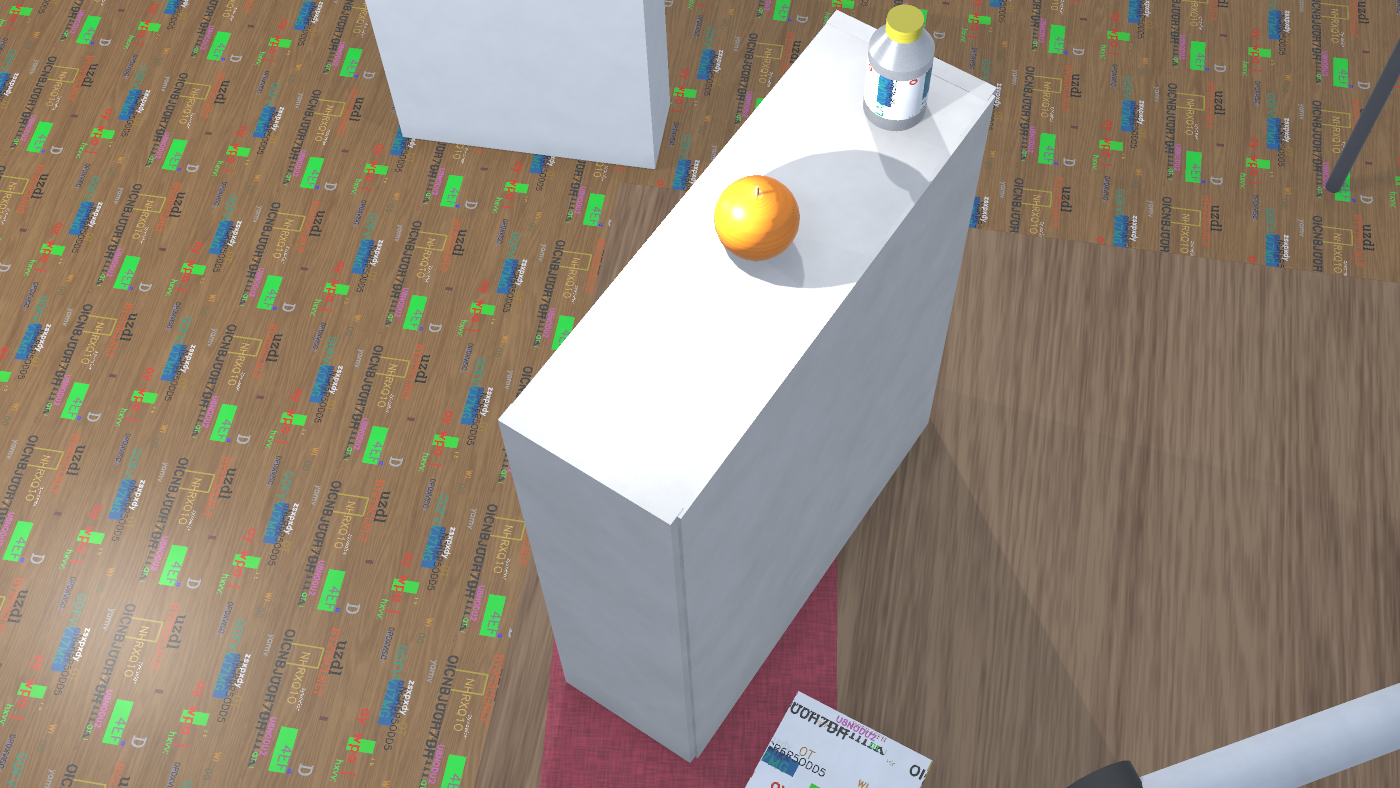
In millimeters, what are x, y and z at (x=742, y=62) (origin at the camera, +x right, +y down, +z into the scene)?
(82, -642, 3270)

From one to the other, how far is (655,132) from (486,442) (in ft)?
2.17

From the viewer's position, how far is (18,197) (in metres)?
3.15

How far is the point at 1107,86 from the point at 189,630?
193.7 centimetres

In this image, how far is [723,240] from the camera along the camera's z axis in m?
1.35

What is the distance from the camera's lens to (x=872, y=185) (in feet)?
4.65

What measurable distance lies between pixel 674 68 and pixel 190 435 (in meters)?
1.14

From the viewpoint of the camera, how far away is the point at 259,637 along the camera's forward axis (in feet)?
8.88

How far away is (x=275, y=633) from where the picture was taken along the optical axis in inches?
106.67

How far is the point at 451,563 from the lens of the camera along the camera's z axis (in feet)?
9.07

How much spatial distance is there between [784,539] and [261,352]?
1.61 meters

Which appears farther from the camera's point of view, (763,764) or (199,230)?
(199,230)

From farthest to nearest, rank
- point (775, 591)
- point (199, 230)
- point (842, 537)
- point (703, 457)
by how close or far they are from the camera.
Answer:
point (199, 230)
point (842, 537)
point (775, 591)
point (703, 457)

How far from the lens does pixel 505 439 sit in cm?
133.8

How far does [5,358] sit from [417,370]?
732 mm

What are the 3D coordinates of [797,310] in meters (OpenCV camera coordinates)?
(0.078, -0.067, 1.357)

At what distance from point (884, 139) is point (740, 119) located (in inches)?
70.45

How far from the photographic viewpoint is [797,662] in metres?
1.84

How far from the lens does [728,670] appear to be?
169.7cm

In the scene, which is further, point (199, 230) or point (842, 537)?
point (199, 230)

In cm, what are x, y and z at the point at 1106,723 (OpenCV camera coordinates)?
(43.3, 35.1, 179.7)

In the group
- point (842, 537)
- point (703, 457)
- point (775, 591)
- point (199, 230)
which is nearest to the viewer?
point (703, 457)

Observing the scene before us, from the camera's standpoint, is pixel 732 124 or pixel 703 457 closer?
pixel 703 457
